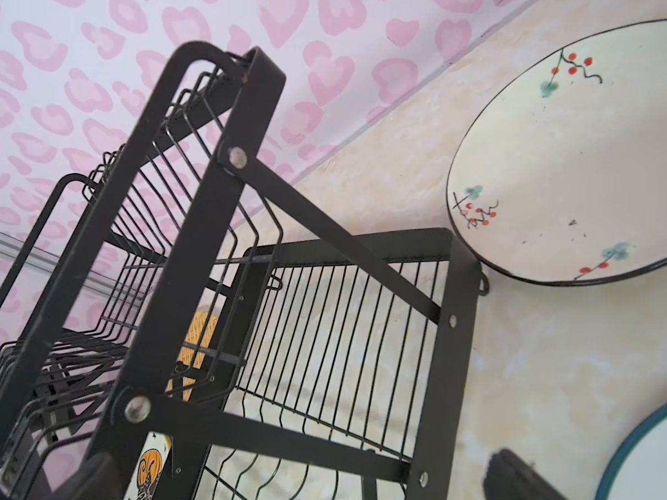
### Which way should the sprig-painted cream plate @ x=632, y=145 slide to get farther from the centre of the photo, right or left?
Right.

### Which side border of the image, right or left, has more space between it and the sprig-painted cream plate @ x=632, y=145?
Left.

